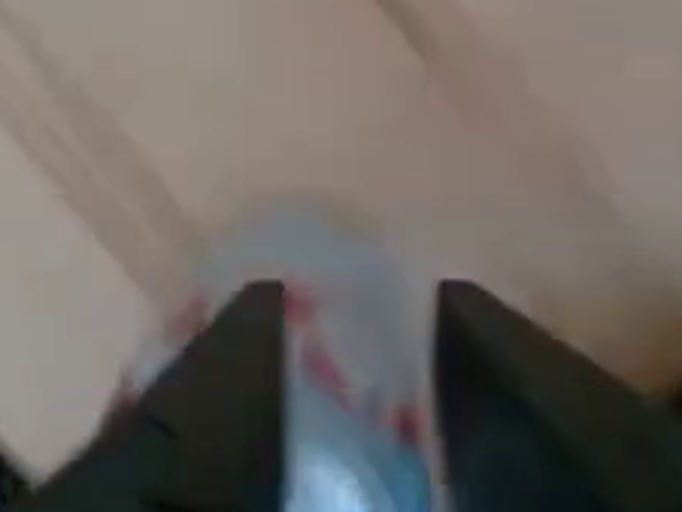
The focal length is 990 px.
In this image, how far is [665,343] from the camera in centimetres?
28.4

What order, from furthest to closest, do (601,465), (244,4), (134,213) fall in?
(134,213), (244,4), (601,465)

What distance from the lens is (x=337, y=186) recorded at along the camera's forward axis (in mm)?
280

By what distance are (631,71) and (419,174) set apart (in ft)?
0.206

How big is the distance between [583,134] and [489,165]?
0.026m

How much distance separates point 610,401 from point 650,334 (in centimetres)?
21.7

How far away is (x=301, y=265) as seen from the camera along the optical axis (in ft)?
0.944

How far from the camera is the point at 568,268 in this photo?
281mm

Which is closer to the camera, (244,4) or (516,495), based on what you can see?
(516,495)

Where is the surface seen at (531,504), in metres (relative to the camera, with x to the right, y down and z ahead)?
(0.014, 0.018, 0.077)

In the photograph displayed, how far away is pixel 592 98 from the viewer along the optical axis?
26.7 centimetres

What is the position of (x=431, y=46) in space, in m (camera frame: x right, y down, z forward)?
(0.024, -0.057, 0.267)

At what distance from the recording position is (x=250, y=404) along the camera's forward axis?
3.01 inches

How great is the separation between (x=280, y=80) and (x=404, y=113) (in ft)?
0.118

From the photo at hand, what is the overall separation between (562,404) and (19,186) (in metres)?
0.243

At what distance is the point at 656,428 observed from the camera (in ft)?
0.240

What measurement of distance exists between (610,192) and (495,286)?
0.135 feet

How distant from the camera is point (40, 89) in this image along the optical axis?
280 mm

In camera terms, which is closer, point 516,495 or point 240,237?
point 516,495

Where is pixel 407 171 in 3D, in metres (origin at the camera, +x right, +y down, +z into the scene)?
(0.018, -0.024, 0.277)

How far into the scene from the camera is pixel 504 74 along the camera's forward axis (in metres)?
0.267

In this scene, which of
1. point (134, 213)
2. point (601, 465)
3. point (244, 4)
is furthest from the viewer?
point (134, 213)
